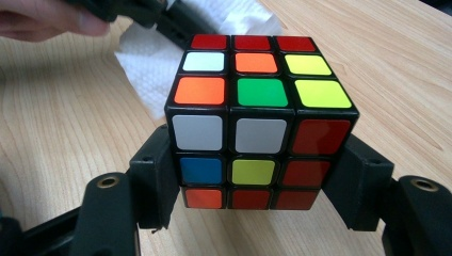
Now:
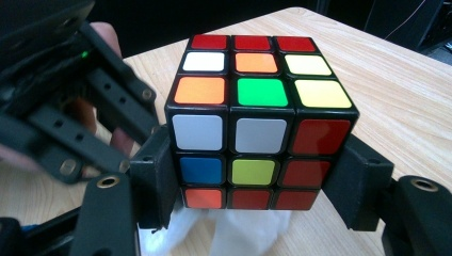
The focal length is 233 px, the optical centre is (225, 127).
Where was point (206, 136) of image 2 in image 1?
moved
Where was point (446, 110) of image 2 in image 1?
[439, 57]
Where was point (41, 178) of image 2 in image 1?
out of view
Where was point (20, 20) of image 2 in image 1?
out of view
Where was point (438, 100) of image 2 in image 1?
[432, 48]
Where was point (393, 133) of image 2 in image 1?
[385, 77]
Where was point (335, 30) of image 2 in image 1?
out of view
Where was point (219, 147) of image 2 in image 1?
moved
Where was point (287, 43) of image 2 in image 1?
on the gripper
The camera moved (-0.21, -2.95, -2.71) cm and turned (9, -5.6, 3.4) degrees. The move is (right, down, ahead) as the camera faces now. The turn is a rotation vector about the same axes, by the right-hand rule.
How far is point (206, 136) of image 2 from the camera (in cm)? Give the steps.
In image 1: it moved, so can't triangulate
Depth by eye ~ 6.5 cm
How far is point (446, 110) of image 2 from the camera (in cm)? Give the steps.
In image 1: (439, 57)
Lens distortion: small
With the camera's turn undone = (439, 57) rotated by (-9, 5.6, -3.4) degrees = (471, 77)
Parallax in y = 77 - 110 = -33 px
Pixels from centre = 77 - 127 = -50 px
Depth = (focal length * move down - pixels from centre * move ahead) / parallax = (233 * (-2.95) - (-50) * (-2.71)) / (-33) = (-687.35 - 135.5) / (-33) = -822.85 / (-33) = 24.9 cm
